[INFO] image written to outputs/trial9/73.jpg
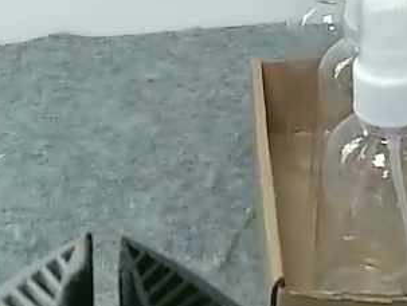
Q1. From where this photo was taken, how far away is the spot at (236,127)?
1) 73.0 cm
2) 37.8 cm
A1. 2

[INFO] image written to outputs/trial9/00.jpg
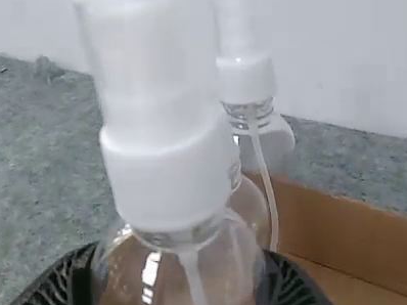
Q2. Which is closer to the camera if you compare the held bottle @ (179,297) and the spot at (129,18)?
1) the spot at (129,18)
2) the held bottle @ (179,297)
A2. 1

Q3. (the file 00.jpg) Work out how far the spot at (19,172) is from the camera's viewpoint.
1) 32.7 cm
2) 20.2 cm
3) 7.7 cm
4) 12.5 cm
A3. 1

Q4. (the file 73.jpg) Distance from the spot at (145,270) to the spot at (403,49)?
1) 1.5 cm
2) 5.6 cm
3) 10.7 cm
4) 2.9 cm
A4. 3

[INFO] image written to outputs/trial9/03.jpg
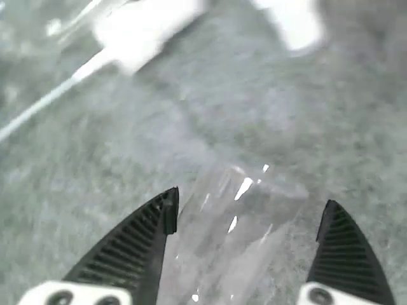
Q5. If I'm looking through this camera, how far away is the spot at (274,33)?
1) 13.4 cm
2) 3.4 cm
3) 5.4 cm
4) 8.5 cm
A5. 1

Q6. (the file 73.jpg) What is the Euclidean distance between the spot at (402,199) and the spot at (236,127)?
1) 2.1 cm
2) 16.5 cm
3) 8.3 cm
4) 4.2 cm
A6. 2

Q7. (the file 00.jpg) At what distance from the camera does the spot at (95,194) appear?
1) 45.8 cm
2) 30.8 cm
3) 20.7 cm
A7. 2

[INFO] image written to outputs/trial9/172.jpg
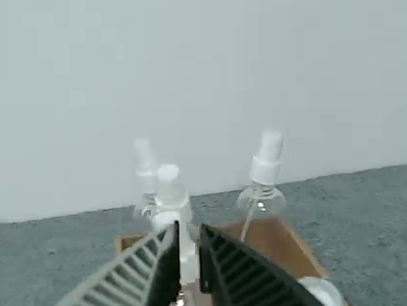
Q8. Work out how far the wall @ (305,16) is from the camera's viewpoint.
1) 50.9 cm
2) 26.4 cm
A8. 1

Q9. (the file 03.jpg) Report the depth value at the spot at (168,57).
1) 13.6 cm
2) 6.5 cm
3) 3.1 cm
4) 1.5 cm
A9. 1

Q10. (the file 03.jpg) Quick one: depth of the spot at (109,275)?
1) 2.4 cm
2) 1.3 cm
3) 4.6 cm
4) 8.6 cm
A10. 4

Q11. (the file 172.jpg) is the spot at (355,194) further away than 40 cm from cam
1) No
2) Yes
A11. 2

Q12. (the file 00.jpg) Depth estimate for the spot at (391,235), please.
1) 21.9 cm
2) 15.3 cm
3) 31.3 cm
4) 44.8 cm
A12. 1

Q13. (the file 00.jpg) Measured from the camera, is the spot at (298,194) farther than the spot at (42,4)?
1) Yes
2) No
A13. 2

